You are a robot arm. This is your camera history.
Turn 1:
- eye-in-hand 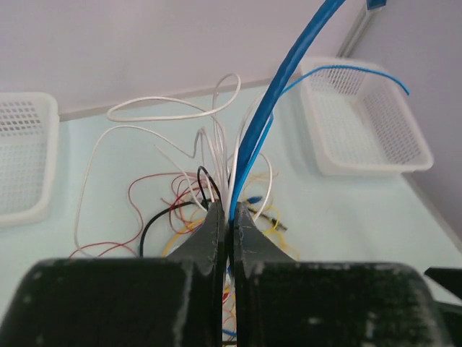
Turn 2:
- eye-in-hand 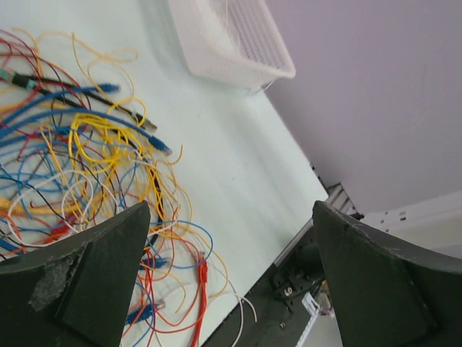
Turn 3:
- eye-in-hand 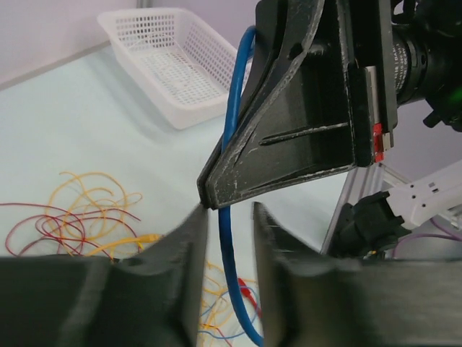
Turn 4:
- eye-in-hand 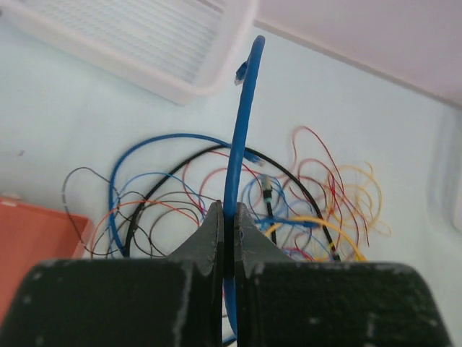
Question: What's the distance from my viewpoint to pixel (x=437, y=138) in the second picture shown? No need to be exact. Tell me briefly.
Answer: Maybe 61 centimeters.

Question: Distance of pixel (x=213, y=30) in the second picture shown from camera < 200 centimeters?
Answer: yes

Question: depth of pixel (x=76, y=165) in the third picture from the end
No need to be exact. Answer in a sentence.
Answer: I'd say 35 centimeters.

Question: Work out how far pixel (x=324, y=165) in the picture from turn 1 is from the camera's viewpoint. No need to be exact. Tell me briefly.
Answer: About 63 centimeters from the camera.

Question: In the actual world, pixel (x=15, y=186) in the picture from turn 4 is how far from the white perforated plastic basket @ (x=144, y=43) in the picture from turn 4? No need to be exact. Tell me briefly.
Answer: ~29 centimeters

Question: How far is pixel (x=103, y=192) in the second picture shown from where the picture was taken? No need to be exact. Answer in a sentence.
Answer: The camera is 35 centimeters from pixel (x=103, y=192) in the second picture shown.

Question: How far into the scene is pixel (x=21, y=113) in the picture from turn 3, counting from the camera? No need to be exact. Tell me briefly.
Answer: Somewhere near 53 centimeters.

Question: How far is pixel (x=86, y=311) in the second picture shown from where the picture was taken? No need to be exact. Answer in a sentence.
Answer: The depth is 9 centimeters.

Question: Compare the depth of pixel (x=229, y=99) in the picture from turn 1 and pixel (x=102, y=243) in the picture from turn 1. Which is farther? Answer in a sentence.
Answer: Pixel (x=229, y=99) in the picture from turn 1, it's more distant.

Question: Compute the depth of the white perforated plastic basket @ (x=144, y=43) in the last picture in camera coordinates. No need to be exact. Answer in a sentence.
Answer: The white perforated plastic basket @ (x=144, y=43) in the last picture sits about 47 centimeters away.

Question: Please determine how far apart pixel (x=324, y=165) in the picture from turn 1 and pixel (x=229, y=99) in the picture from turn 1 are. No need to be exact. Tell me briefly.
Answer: About 30 centimeters, straight-line.

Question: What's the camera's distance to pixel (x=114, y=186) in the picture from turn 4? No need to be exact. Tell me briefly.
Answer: Estimated at 39 centimeters.

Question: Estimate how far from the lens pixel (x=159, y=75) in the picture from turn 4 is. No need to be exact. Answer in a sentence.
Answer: Its depth is about 35 centimeters.

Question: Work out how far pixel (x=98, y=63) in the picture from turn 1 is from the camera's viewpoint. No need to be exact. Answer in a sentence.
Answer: Pixel (x=98, y=63) in the picture from turn 1 sits about 58 centimeters away.

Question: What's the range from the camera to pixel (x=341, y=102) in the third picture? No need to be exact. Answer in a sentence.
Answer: I'd say 14 centimeters.

